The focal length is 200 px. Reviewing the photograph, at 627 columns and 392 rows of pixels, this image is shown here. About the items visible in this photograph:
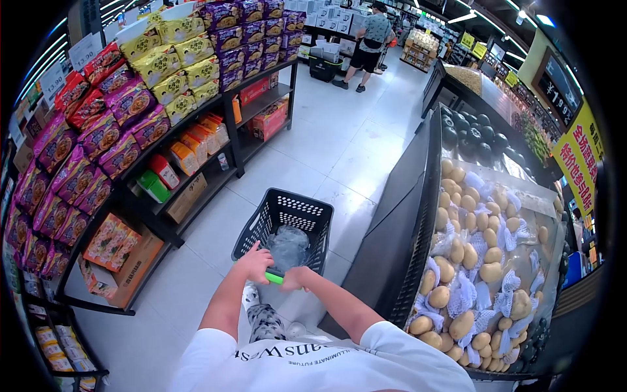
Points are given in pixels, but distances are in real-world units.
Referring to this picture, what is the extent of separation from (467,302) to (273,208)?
1085 millimetres

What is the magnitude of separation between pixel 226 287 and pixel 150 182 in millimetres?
911

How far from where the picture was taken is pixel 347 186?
178.2 cm

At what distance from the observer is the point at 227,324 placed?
28.9 cm

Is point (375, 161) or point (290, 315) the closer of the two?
point (290, 315)

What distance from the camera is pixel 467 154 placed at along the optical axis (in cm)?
77.1

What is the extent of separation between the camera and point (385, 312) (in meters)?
0.56

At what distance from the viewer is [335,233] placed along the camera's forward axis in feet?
5.21

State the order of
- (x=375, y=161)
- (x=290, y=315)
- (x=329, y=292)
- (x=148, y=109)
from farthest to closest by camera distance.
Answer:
(x=375, y=161)
(x=290, y=315)
(x=148, y=109)
(x=329, y=292)

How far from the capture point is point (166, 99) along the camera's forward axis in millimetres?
684

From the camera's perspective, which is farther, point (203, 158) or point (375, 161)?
point (375, 161)

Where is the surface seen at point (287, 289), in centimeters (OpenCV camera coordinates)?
(-4.5, 22.9, 52.3)

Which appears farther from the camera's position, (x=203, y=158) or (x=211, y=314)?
(x=203, y=158)

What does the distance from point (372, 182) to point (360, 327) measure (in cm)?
169.4

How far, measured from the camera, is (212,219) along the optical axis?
1500mm

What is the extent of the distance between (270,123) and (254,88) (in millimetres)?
371

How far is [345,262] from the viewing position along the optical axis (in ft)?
4.63

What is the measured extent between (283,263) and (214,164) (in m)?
0.98

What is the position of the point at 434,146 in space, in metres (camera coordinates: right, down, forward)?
(0.706, -0.327, 0.881)

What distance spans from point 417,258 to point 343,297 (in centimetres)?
35.0

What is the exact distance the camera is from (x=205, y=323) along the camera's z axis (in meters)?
0.28

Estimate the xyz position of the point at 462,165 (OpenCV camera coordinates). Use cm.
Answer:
(71.8, -18.8, 68.1)

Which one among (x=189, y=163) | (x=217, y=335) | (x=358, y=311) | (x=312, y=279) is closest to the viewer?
(x=217, y=335)
